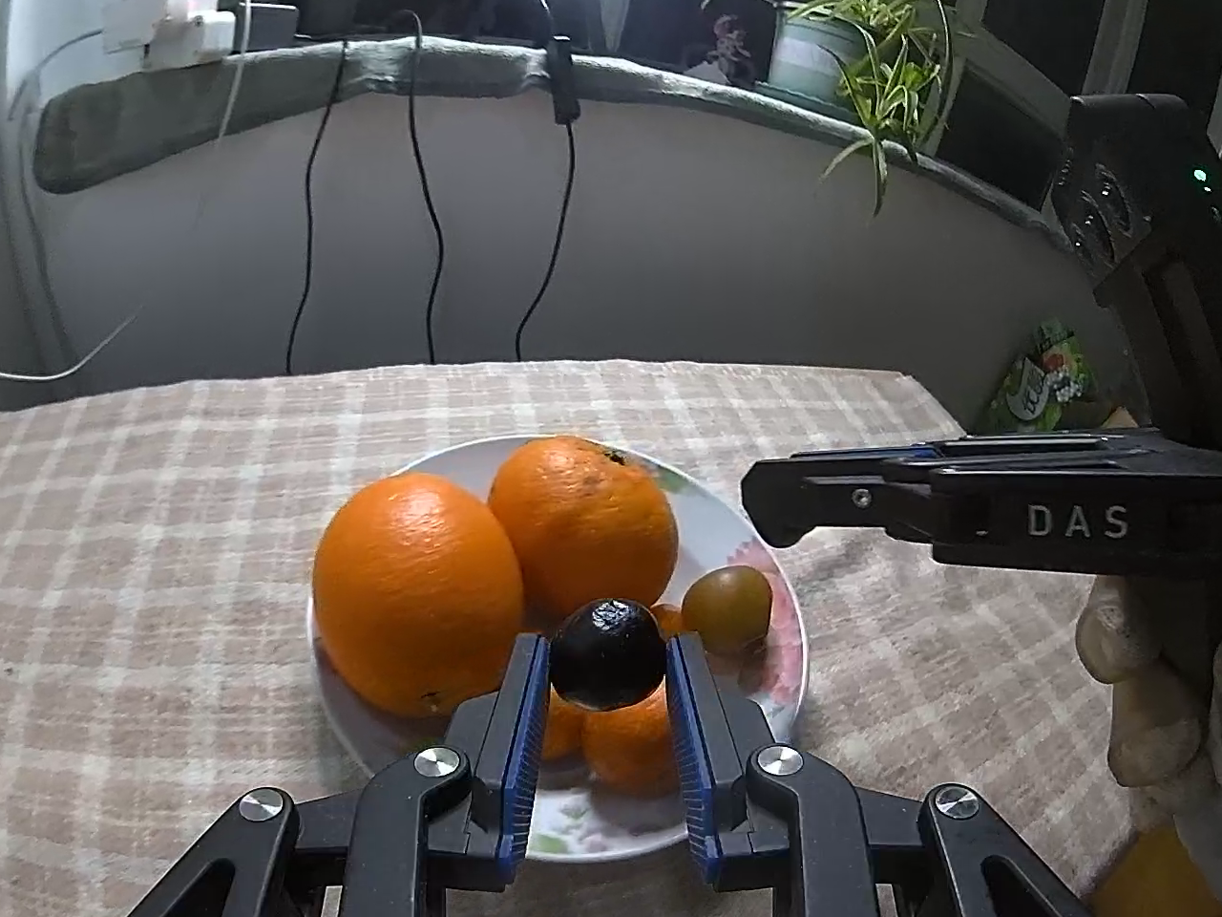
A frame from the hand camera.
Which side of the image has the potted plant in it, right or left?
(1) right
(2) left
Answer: (1) right
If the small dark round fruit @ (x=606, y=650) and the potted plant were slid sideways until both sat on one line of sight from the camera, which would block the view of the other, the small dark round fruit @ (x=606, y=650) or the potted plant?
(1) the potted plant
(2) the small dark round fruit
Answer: (2) the small dark round fruit
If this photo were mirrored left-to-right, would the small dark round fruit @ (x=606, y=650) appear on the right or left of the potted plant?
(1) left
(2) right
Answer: (2) right
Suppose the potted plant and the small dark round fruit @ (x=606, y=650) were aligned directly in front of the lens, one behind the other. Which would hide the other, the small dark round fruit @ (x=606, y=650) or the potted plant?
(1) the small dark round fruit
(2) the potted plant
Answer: (1) the small dark round fruit
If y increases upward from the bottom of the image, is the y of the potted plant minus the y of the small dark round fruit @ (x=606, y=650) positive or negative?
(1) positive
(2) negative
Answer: (1) positive
